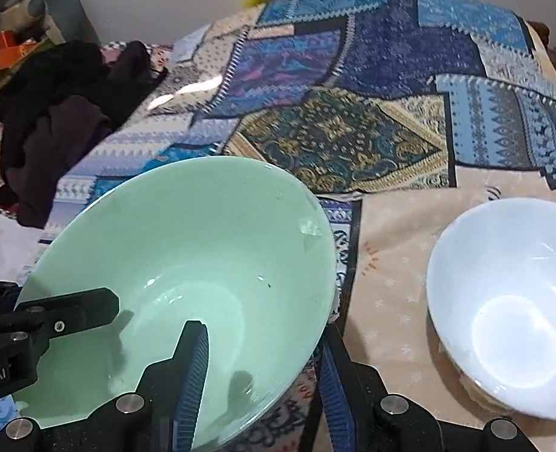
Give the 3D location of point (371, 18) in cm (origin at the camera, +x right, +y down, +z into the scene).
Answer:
(15.9, -34.4, 53.8)

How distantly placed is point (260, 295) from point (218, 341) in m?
0.029

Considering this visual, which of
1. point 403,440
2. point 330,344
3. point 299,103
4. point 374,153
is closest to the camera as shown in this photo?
point 403,440

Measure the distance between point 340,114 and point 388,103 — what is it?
7.4 centimetres

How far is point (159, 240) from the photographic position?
190 millimetres

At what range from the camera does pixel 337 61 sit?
51.3 cm

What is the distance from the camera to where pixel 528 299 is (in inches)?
8.04

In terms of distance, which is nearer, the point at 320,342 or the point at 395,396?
the point at 395,396

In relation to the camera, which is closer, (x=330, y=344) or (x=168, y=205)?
(x=330, y=344)

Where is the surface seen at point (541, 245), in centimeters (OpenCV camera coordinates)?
(17.6, 1.0, 20.4)

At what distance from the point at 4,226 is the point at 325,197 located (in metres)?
0.669

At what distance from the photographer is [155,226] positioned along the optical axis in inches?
7.44

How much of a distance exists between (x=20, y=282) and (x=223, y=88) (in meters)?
0.446

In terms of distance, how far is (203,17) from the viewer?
1.353 meters

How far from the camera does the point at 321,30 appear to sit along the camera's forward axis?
0.583 meters

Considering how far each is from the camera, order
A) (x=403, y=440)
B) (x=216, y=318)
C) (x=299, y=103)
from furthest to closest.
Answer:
(x=299, y=103) > (x=216, y=318) > (x=403, y=440)

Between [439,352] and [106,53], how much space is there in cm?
86.1

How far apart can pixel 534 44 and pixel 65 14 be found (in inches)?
64.81

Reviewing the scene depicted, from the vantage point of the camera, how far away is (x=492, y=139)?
34.1 cm

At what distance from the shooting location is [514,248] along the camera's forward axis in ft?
0.693

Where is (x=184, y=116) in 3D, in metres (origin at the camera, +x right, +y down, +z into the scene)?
(-0.140, -0.167, 0.535)

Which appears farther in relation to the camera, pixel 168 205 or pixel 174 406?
pixel 168 205

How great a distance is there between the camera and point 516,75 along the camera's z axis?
15.19 inches
